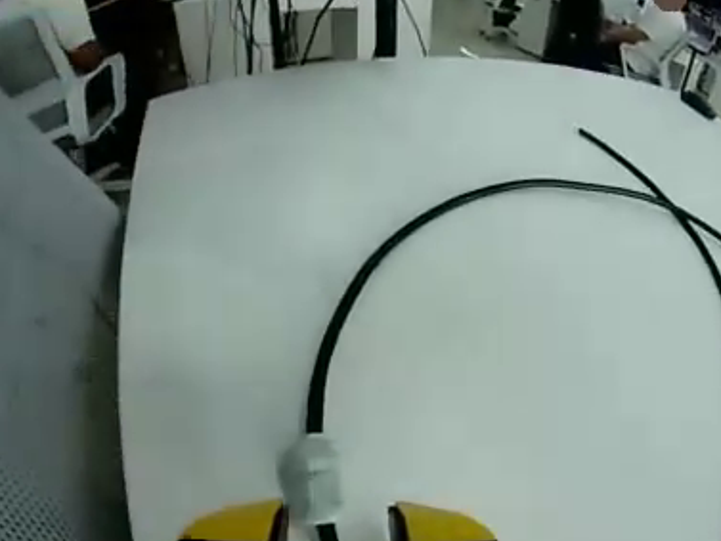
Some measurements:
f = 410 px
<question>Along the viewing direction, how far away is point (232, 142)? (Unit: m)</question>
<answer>0.318 m</answer>
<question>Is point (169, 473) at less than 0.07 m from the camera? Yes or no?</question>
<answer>No</answer>
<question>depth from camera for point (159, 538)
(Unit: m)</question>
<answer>0.114 m</answer>
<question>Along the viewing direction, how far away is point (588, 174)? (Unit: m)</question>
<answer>0.304 m</answer>
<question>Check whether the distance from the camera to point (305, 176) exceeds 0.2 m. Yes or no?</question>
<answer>Yes</answer>
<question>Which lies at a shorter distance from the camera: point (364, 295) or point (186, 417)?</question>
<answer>Point (186, 417)</answer>
